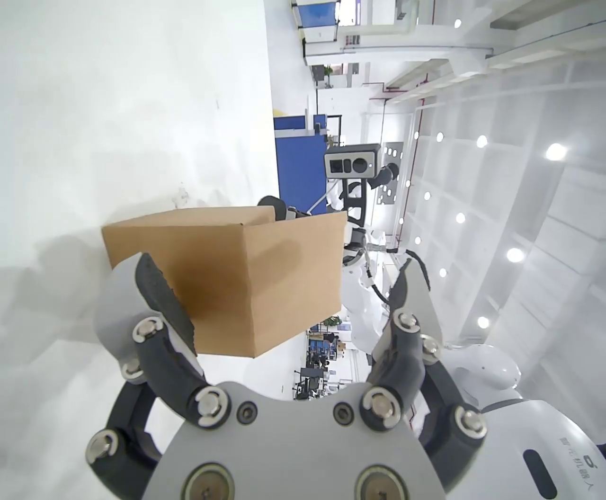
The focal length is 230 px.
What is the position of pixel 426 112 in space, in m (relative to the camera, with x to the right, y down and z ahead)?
(4.038, -4.412, 6.718)

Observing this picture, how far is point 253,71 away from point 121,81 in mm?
313

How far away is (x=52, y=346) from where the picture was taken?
94mm

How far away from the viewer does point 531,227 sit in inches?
173.03

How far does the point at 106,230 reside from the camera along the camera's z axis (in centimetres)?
11.9

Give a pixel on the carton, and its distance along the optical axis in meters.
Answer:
(266, 275), 0.125 meters

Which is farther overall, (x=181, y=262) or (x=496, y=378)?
(x=496, y=378)

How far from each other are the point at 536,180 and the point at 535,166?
292 mm

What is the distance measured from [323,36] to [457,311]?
7726mm

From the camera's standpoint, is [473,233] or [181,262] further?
[473,233]

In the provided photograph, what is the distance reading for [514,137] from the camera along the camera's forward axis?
4.523 meters

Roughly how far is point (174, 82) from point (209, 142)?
64 mm

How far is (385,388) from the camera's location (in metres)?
0.063

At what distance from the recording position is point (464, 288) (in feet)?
19.404

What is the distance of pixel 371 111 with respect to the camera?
6.909m

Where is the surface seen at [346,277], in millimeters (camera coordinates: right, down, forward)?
(85, 37, 378)

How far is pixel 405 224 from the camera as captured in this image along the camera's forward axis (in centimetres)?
776.0

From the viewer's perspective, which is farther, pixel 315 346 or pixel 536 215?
pixel 315 346
